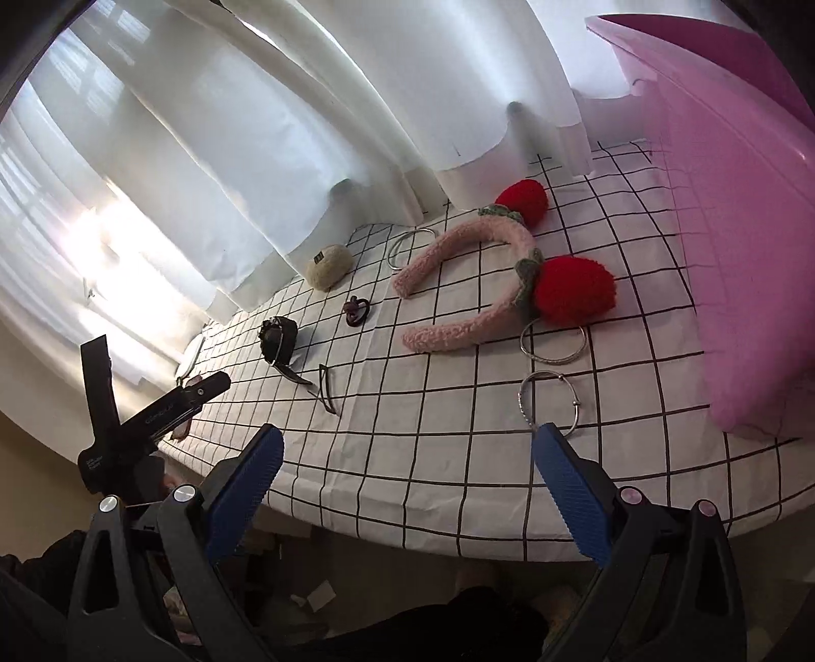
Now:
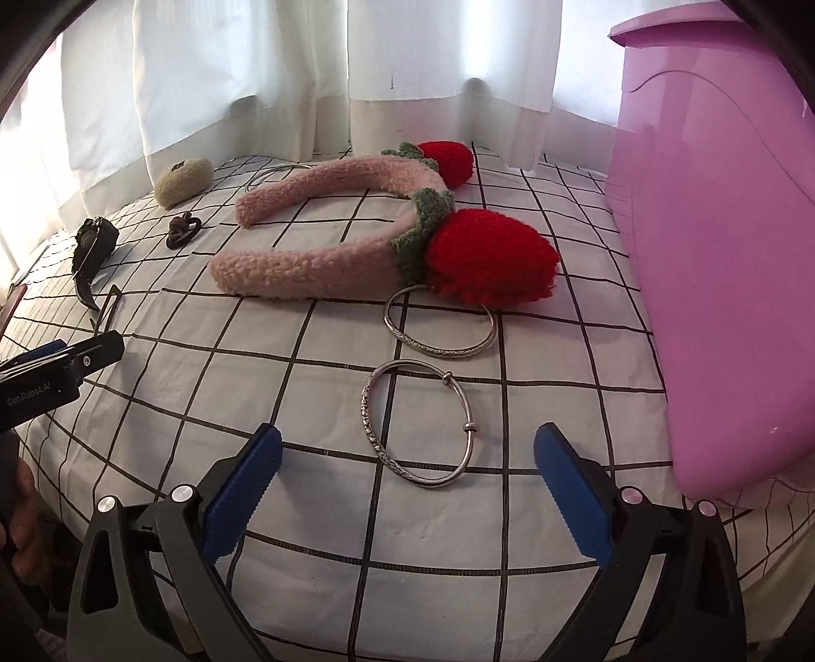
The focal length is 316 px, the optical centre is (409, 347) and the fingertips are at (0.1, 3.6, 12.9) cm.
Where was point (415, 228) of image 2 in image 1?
[522, 288]
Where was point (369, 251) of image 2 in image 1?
[500, 311]
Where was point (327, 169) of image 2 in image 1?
[446, 239]
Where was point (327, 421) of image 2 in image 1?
[502, 416]
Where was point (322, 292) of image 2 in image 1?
[480, 340]
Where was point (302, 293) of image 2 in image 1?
[468, 344]
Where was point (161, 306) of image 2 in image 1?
[371, 371]
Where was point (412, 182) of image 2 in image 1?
[509, 236]
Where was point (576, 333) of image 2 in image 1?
[639, 324]
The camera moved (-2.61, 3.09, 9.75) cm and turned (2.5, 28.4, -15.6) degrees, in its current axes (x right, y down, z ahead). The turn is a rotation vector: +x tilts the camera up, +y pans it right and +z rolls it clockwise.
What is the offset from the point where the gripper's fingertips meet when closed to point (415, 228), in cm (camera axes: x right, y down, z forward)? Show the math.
Same point in image 1: (522, 288)
Lens distortion: small
Corrected for the turn = (522, 288) rotated by (-2.5, -28.4, 15.6) degrees = (371, 315)
Shift in y = 315 - 228 = 87 px
Pixels from centre = 315 - 347 = -32 px
Depth = (focal length × move down - pixels from centre × move ahead) / shift = (316 × 3.09 - (-32) × 9.75) / 87 = (976.44 - (-312)) / 87 = 1288.44 / 87 = 14.8 cm
Right of the camera ≈ 0.3 cm
Down from the camera ≈ -5.9 cm
Offset = (right, down, depth) - fingertips = (0.3, -5.9, 14.8) - (0.1, 3.6, 12.9) = (0.2, -9.5, 1.9) cm
Is that point where the fingertips would close? no
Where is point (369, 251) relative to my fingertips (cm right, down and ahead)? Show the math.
Same point in image 1: (500, 311)
Lens distortion: small
Corrected for the turn = (500, 311) rotated by (-2.5, -28.4, 15.6) degrees = (346, 330)
Shift in y = 330 - 251 = 79 px
Pixels from centre = 330 - 347 = -17 px
Depth = (focal length × move down - pixels from centre × move ahead) / shift = (316 × 3.09 - (-17) × 9.75) / 79 = (976.44 - (-165.75)) / 79 = 1142.19 / 79 = 14.5 cm
Right of the camera ≈ -1.9 cm
Down from the camera ≈ -4.6 cm
Offset = (right, down, depth) - fingertips = (-1.9, -4.6, 14.5) - (0.1, 3.6, 12.9) = (-2.0, -8.2, 1.6) cm
Is that point where the fingertips would close? no
